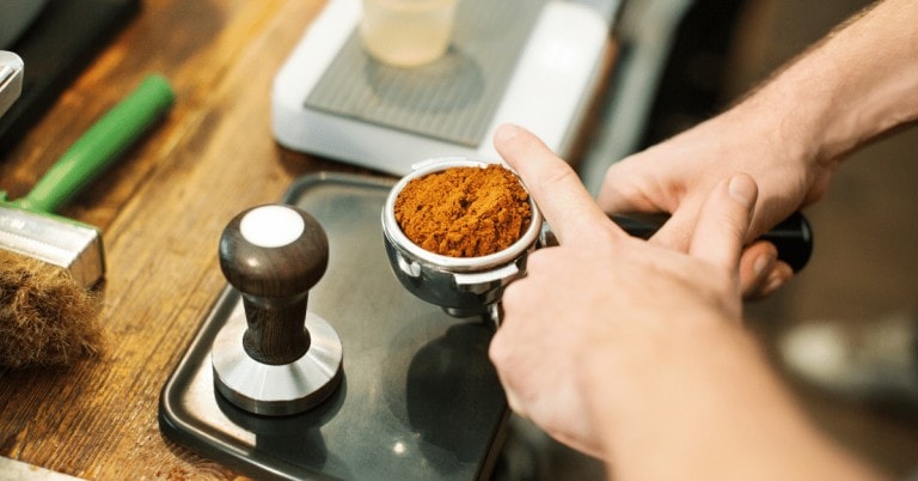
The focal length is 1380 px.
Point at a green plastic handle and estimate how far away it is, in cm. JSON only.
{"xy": [101, 146], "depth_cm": 73.3}
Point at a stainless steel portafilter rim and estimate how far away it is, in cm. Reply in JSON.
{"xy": [448, 260], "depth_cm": 58.5}
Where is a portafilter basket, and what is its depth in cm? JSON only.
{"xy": [454, 272], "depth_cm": 58.7}
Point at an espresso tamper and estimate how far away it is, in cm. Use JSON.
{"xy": [276, 315], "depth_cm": 59.7}
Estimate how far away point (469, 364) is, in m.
0.657
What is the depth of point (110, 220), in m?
0.725
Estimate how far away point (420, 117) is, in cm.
77.5
